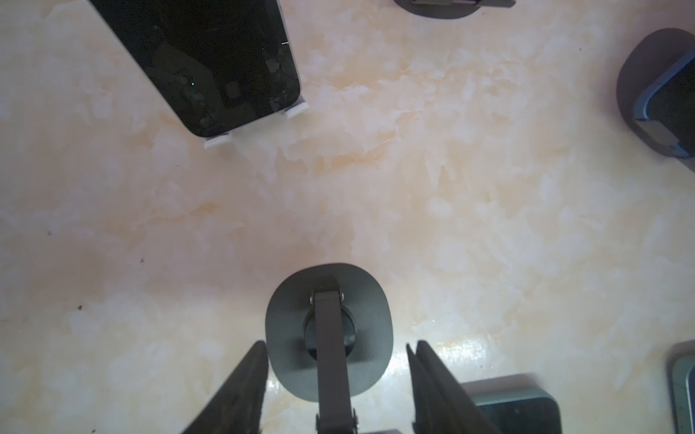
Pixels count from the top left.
- Please verify whether the lens is less than 4 in from pixel (566,365).
- No
- distance camera pixel (520,349)
- Estimated at 6.5 in.
- Measured from the camera, is pixel (224,82) farther than pixel (66,306)?
- No
- Estimate the distance between the camera and pixel (363,412).
- It's 6.3 in away.
- From the viewpoint of this shot, is pixel (470,377) under 10 in away?
- Yes
- So how far away from us is pixel (497,308) in this picture?
- Somewhere near 6.5 in.
